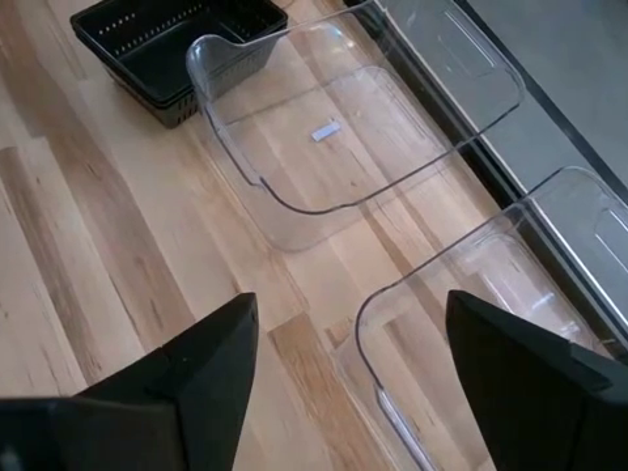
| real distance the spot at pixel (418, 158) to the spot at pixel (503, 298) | 16.7 cm. |
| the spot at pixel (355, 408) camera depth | 34.4 cm. |
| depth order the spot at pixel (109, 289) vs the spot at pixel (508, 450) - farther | The spot at pixel (109, 289). |
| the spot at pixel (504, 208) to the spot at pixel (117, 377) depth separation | 38.1 cm. |
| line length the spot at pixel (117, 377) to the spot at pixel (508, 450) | 7.0 cm. |
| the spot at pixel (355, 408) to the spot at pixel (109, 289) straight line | 22.2 cm. |
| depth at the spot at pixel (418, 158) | 45.5 cm. |
